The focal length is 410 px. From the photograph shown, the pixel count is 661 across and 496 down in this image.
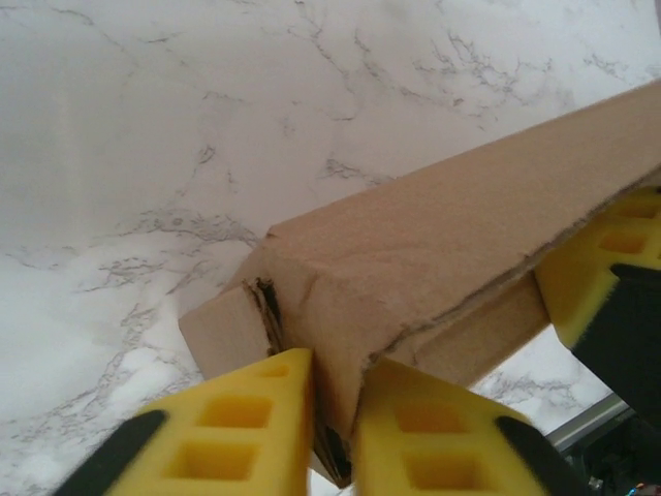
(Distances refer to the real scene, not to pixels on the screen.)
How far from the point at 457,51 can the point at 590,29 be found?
23.4 centimetres

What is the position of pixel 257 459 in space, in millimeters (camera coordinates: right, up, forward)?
(-10, -29, 54)

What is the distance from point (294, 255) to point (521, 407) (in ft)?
1.142

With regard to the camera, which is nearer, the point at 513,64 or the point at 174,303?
the point at 174,303

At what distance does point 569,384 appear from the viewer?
0.389 m

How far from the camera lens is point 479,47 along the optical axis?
1.213 feet

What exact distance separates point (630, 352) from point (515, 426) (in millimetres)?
70

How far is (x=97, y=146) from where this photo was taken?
21.6cm

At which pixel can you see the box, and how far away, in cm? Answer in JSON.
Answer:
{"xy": [433, 238], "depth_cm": 8.0}

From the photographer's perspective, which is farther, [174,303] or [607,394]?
[607,394]

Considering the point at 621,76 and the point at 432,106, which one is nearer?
the point at 432,106

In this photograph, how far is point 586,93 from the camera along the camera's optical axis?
0.449 meters

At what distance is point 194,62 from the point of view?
0.245 meters

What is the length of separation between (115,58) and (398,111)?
0.197m

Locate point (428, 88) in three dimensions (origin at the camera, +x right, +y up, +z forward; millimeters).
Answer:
(82, 131, 334)

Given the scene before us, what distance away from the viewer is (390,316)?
61 millimetres

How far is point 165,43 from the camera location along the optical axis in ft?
0.780

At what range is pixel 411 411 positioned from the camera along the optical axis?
0.231 feet
